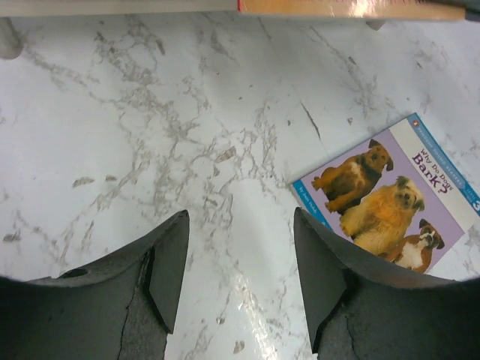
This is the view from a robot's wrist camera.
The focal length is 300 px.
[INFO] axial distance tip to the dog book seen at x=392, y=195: 117 mm
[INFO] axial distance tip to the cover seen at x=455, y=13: 100 mm
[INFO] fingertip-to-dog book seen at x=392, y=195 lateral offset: right: 170 mm
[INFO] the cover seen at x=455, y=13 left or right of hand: right
